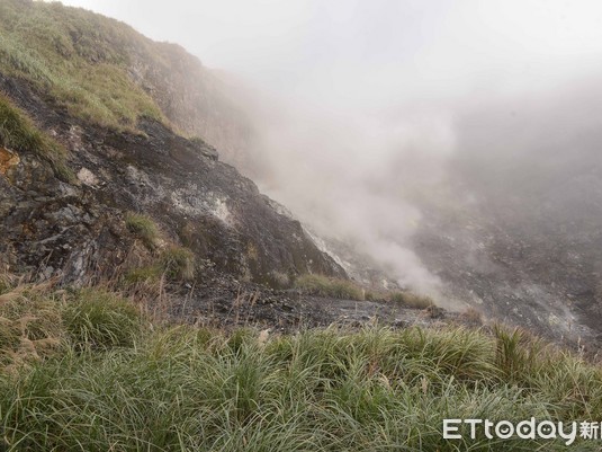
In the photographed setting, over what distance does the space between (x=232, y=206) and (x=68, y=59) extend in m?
8.59

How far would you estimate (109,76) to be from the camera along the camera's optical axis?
1490cm

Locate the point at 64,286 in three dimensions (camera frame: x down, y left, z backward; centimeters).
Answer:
(87, 338, -534)

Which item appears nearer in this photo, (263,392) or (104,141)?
(263,392)

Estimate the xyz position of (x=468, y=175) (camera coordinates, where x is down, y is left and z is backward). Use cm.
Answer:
(-538, -1784, -3847)

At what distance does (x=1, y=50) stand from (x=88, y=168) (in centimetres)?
418

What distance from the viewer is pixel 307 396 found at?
2625mm

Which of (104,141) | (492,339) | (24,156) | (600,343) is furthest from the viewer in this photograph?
(600,343)

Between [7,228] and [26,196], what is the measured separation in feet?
2.51

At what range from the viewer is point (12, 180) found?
589 cm

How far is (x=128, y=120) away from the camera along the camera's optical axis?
1237cm

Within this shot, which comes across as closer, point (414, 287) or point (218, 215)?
point (218, 215)

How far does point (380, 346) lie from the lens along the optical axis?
3.26 metres

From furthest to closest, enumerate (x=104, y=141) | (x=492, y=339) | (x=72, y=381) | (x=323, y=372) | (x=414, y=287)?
(x=414, y=287)
(x=104, y=141)
(x=492, y=339)
(x=323, y=372)
(x=72, y=381)

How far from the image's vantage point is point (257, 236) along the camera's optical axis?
12795 mm

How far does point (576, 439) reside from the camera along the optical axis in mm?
2006

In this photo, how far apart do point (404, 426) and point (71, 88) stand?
1329cm

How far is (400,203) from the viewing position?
3172 cm

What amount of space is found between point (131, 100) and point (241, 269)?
26.5 ft

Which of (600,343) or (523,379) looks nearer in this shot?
(523,379)

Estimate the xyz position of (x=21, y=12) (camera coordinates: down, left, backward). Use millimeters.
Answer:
(-8021, 10508, -14108)

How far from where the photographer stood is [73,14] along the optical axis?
659 inches

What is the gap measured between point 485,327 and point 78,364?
802 centimetres
